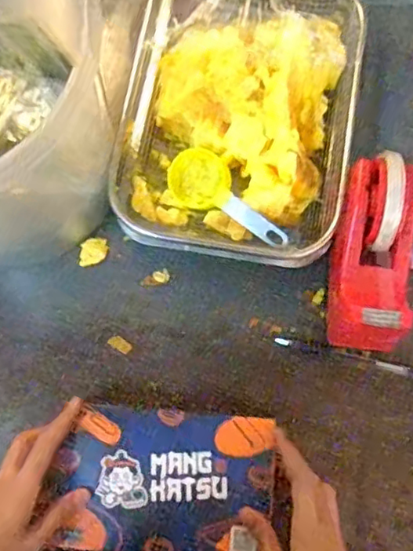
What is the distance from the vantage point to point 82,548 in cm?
46.0

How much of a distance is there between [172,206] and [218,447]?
0.225 meters

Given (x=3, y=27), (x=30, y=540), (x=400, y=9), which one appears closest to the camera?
(x=30, y=540)

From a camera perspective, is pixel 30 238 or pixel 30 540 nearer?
pixel 30 540

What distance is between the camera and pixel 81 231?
0.571 meters

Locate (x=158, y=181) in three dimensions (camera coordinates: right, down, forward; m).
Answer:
(-0.047, -0.093, 0.577)

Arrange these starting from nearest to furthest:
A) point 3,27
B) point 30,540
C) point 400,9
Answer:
point 30,540 < point 3,27 < point 400,9

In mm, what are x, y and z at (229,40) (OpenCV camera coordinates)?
(21, -220, 540)

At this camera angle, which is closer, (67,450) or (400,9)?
(67,450)

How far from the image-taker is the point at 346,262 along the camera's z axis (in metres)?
0.502

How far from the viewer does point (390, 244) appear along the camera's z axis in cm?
48.2

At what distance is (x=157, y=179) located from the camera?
576 millimetres

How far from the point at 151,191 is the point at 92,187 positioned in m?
0.057

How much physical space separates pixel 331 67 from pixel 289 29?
0.178ft

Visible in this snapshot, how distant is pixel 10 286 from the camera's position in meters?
0.570

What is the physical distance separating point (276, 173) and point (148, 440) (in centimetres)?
26.2

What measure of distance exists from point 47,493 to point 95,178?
28.2 centimetres

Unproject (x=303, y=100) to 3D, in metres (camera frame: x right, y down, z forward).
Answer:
(0.094, -0.170, 0.557)

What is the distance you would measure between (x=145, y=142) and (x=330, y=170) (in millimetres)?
181

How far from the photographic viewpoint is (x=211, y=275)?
567 millimetres

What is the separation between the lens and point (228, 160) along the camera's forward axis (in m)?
0.564

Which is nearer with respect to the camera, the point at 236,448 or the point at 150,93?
the point at 236,448

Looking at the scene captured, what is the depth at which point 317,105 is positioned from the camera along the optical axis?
567mm
